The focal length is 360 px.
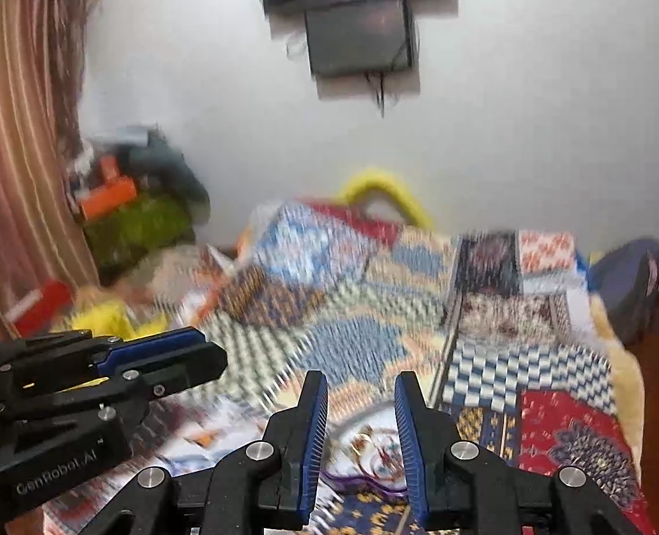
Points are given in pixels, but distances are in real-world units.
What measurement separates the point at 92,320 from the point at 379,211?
1.16m

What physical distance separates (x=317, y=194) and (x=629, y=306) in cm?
138.6

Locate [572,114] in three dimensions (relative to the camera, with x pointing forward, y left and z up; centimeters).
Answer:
(102.7, -89.5, 60.4)

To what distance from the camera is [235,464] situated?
7.2 cm

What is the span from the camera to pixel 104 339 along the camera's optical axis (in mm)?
151

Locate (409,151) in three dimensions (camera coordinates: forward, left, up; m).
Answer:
(1.352, -0.314, 0.469)

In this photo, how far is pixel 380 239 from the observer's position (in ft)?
2.60

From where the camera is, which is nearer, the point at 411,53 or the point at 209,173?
the point at 411,53

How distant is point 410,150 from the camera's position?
135.1 centimetres

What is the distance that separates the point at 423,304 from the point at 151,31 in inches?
75.66

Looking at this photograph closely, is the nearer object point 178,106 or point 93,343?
point 93,343

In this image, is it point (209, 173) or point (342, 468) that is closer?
point (342, 468)

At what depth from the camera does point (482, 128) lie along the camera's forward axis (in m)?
1.20

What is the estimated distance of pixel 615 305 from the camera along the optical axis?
99.2 centimetres

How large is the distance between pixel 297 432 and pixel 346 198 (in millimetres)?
1457

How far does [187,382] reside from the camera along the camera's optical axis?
141mm

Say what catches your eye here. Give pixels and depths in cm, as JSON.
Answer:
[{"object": "patchwork bedspread", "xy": [489, 375], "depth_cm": 36.8}, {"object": "jewelry", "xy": [376, 447], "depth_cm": 29.3}]

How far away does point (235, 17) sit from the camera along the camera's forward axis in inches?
50.63
